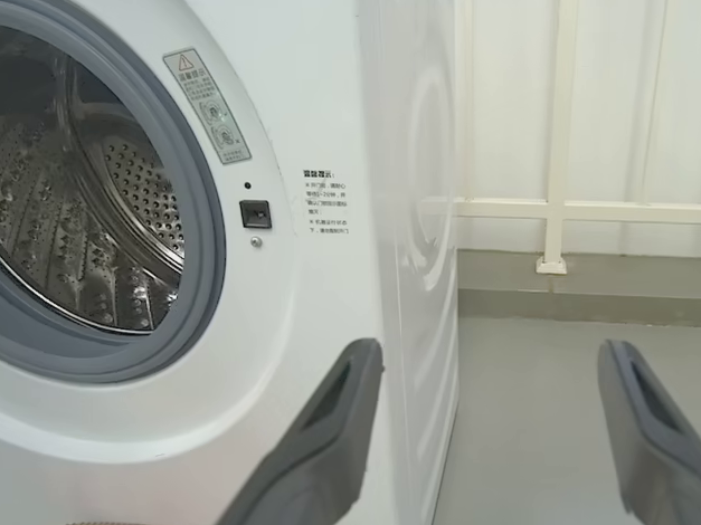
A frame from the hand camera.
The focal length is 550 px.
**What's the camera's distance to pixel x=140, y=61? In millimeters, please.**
439

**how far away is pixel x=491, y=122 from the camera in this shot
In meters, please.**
1.297

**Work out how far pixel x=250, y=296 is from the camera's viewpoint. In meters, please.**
0.481

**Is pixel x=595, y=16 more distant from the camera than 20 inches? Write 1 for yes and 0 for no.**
1

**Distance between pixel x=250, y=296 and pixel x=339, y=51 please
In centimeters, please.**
21.0

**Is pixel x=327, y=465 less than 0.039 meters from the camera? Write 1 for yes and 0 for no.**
0

